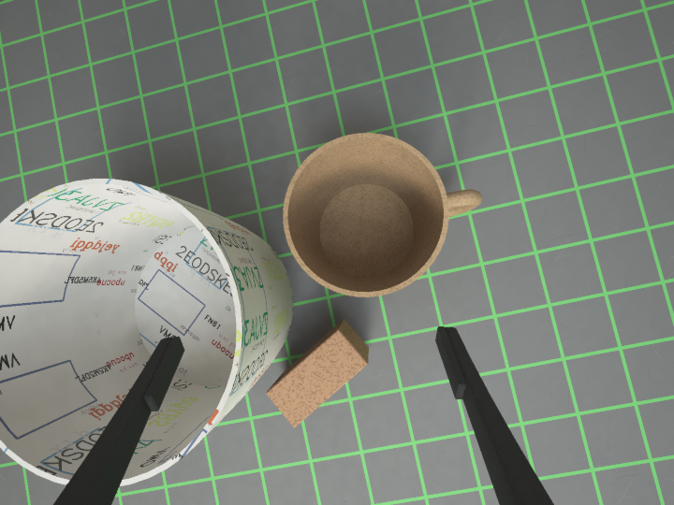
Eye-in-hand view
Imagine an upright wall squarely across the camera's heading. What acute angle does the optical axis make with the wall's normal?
Roughly 84°

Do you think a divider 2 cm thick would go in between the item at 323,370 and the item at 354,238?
Yes

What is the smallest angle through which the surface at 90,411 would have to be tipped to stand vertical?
Roughly 1°

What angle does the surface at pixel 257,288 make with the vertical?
Roughly 0°

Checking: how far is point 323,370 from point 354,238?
Roughly 11 cm

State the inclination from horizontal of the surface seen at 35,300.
Roughly 89°

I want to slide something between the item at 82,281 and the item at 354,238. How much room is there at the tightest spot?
Roughly 2 cm

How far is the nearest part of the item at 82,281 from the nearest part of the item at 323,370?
Roughly 1 cm

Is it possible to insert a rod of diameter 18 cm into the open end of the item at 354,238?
No

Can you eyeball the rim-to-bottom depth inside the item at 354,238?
Roughly 9 cm

